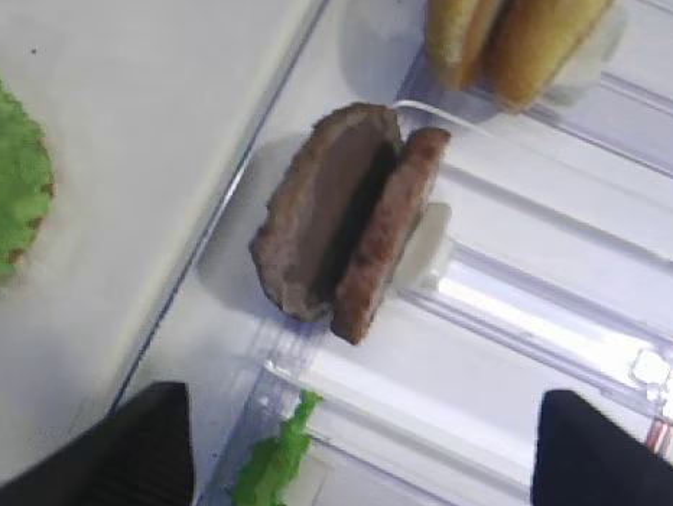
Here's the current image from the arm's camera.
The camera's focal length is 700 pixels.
How far away is the meat patties near (x=348, y=221) from the hand's fingertips? Use cm. About 15.4 cm.
